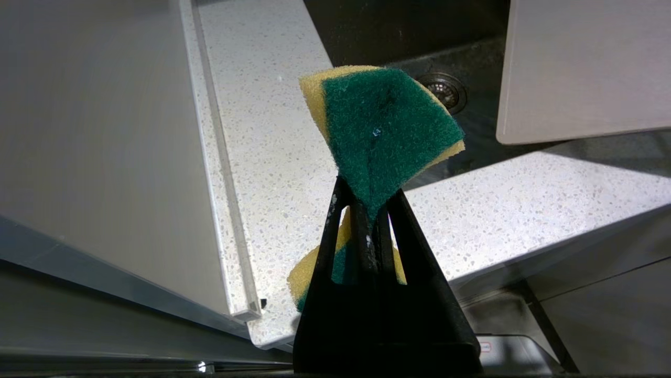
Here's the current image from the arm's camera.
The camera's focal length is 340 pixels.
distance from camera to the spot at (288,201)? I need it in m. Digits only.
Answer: 0.353
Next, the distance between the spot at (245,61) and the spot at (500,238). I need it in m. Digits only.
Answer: 0.377
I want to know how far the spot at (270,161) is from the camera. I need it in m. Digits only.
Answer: 0.377
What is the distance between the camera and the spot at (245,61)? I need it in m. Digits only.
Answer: 0.455
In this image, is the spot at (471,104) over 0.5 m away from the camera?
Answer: yes
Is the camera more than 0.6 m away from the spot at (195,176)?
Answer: no
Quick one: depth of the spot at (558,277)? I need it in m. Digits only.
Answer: 0.824
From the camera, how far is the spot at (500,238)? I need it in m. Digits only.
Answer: 0.325
